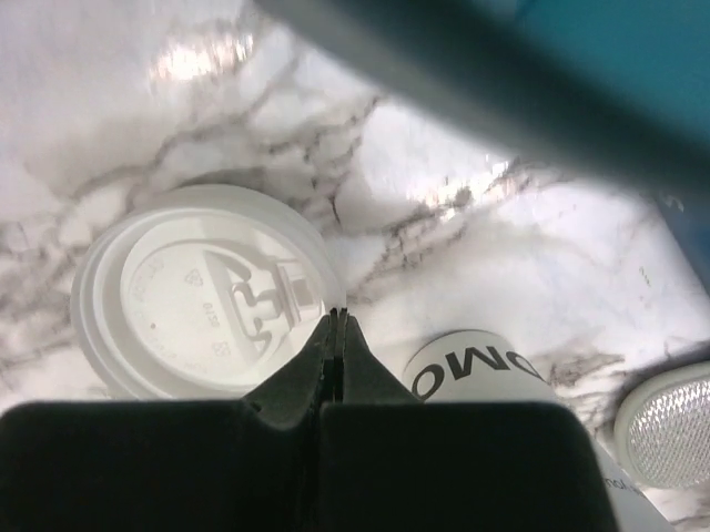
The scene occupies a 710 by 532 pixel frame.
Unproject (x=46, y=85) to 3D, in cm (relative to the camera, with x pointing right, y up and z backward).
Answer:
(-10.6, 6.2, -14.6)

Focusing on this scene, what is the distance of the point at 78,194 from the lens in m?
0.163

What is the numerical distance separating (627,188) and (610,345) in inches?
3.30

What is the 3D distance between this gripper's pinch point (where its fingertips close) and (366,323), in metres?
0.054

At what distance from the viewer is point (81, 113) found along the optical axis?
0.151m

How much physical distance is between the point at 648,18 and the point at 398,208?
4.07 inches

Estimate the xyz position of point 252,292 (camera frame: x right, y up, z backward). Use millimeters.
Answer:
(-40, -9, -164)

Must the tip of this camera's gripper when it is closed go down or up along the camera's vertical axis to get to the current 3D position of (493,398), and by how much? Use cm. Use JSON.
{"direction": "down", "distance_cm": 3.0}

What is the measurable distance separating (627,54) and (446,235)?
0.293ft

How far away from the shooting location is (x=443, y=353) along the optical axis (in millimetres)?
198

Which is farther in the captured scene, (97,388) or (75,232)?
(97,388)

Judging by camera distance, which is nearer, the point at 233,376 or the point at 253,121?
the point at 253,121

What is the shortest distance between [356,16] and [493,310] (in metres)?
0.136

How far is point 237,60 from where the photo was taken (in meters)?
0.148

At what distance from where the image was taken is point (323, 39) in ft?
0.478

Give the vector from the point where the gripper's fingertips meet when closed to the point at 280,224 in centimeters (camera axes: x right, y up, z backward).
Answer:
(-2.1, 3.5, -0.1)

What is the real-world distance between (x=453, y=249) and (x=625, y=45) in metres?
0.094

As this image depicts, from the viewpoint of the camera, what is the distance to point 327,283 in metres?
0.151

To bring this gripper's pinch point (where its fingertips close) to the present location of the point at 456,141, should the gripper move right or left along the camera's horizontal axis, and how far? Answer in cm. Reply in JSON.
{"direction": "right", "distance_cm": 4.4}

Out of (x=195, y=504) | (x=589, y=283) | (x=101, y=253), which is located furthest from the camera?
(x=589, y=283)

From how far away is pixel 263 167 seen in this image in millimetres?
165

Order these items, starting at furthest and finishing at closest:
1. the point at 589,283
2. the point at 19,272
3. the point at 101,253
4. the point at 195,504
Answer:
the point at 589,283
the point at 19,272
the point at 101,253
the point at 195,504

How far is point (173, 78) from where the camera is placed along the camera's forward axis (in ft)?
0.488

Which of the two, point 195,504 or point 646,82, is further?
point 646,82

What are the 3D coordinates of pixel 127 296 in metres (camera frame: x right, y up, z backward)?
(-0.087, -0.011, -0.163)

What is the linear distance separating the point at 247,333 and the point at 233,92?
0.089 m

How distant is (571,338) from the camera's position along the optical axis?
216 mm
